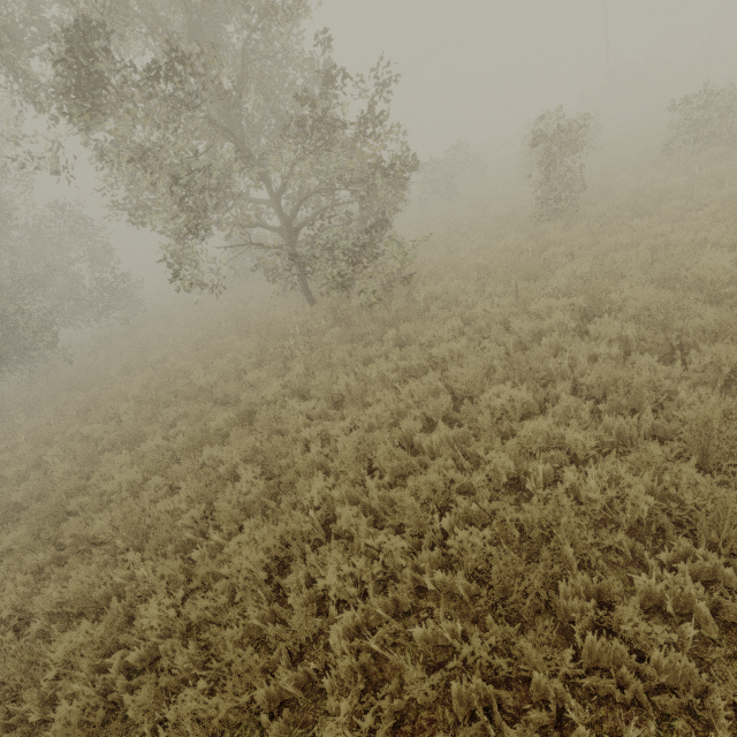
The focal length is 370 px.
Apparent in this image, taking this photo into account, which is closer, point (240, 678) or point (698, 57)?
point (240, 678)

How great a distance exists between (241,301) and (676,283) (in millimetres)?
15772

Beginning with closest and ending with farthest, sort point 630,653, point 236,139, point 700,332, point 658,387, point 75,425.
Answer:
1. point 630,653
2. point 658,387
3. point 700,332
4. point 236,139
5. point 75,425

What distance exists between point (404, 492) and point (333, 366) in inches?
174

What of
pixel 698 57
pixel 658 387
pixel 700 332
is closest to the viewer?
pixel 658 387

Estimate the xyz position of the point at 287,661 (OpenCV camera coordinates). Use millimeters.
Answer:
(-774, 2794, 3514)

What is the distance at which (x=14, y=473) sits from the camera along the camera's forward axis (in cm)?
927

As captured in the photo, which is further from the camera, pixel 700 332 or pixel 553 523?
pixel 700 332

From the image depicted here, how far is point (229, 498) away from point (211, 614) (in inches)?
69.7

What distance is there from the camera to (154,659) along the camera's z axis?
4.22m

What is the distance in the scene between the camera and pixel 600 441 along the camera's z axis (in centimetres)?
445

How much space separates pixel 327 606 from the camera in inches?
159

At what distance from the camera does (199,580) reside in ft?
14.7

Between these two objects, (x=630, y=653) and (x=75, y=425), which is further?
(x=75, y=425)

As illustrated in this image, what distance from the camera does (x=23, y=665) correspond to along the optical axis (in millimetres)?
4164

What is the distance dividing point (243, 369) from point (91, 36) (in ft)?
23.6

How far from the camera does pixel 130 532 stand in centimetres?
580

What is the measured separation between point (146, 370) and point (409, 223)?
46.1ft

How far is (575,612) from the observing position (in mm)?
3104

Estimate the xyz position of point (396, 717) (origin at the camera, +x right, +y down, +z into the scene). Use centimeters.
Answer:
(23, 289, 305)

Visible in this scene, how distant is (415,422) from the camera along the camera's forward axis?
5703 millimetres

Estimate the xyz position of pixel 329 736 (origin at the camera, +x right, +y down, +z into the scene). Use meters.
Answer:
(-0.26, 2.52, 2.53)
